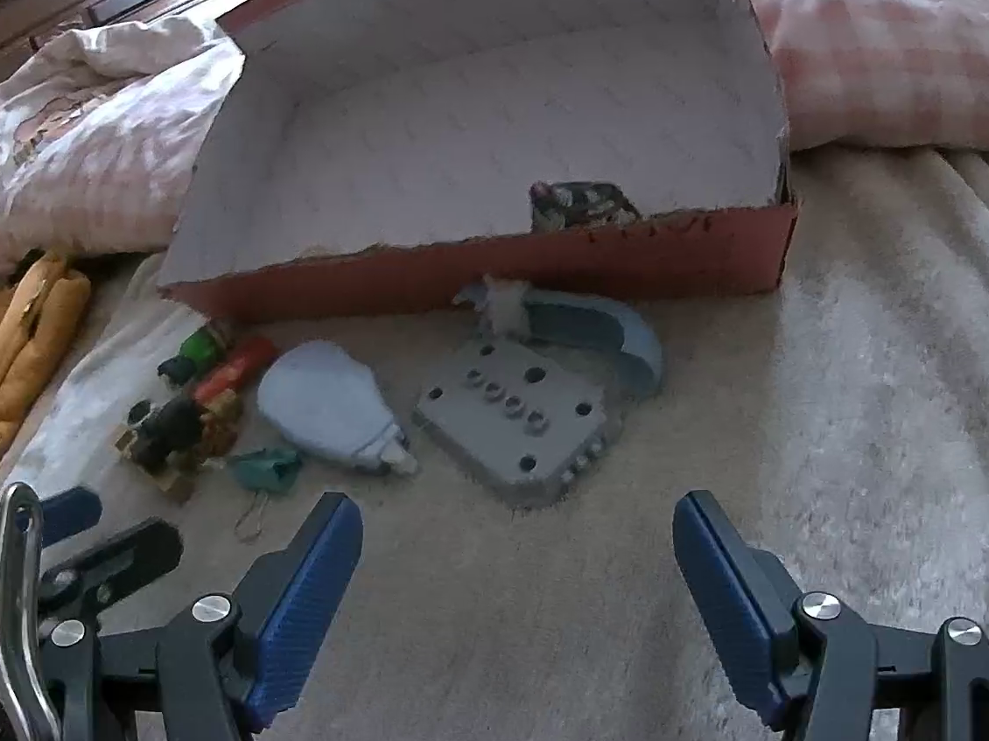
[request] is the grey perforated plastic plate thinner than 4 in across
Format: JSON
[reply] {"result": true}
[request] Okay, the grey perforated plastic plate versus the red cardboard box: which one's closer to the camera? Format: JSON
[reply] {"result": "grey perforated plastic plate"}
